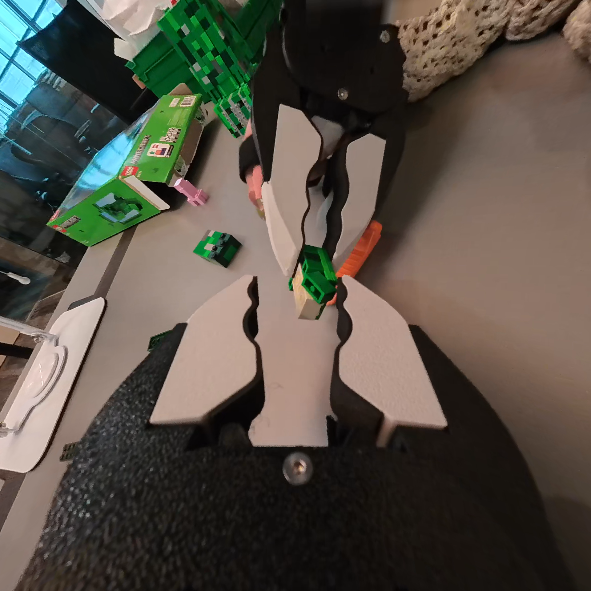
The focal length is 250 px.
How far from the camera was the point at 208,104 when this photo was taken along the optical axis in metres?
0.56

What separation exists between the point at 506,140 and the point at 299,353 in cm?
20.8

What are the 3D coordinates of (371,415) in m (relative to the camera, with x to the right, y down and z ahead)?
(0.020, 0.031, 0.065)

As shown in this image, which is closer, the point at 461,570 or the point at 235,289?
the point at 461,570

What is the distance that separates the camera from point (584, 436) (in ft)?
0.33

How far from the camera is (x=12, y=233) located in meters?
2.52

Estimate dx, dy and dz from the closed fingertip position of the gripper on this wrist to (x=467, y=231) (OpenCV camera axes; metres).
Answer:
(0.109, -0.032, 0.015)

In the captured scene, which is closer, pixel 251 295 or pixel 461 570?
pixel 461 570

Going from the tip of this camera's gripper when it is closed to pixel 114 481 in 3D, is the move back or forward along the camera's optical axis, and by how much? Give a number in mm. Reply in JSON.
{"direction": "back", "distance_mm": 93}

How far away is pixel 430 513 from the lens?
0.04 m

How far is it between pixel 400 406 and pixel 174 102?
1.931ft

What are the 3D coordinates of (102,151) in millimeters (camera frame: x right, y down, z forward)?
(-424, -317, 545)

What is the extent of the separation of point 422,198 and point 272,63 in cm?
13.0

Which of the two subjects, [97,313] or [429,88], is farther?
[97,313]

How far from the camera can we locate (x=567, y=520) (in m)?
0.09

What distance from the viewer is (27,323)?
9.090 feet

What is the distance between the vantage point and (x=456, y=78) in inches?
8.65

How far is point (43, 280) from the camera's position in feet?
9.84

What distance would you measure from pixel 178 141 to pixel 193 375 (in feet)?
1.48

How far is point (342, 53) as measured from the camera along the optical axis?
0.439ft

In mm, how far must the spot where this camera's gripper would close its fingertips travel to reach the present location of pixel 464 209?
124

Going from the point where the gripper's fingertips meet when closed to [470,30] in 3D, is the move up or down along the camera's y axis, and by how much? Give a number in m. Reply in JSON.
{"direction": "up", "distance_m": 0.194}

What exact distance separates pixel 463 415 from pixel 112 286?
0.48 meters

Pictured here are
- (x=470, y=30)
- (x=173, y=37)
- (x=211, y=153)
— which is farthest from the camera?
(x=211, y=153)

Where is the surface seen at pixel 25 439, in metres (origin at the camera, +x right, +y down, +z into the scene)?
(-0.341, 0.182, 0.313)

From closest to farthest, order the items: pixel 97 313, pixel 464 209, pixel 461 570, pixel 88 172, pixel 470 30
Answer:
pixel 461 570 → pixel 464 209 → pixel 470 30 → pixel 97 313 → pixel 88 172

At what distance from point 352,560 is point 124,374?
12.34 inches
